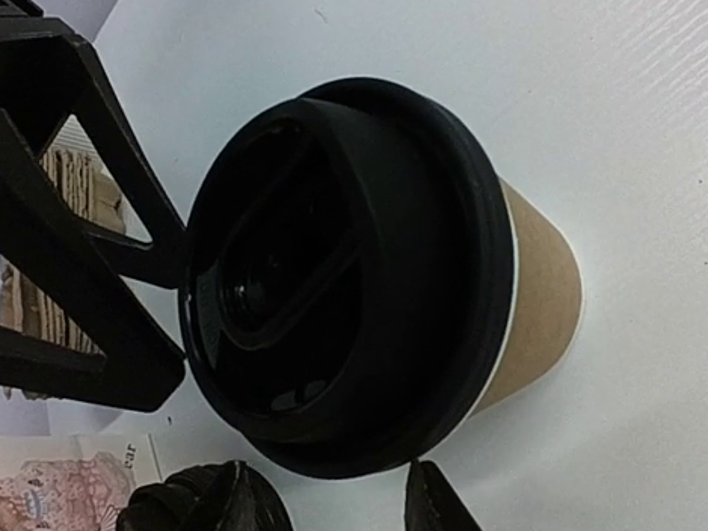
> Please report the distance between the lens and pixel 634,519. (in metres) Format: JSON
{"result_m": 0.139}
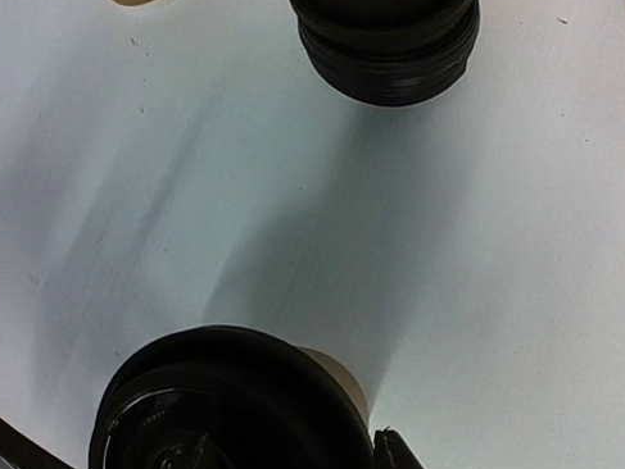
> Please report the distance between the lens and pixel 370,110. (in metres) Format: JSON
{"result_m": 0.216}
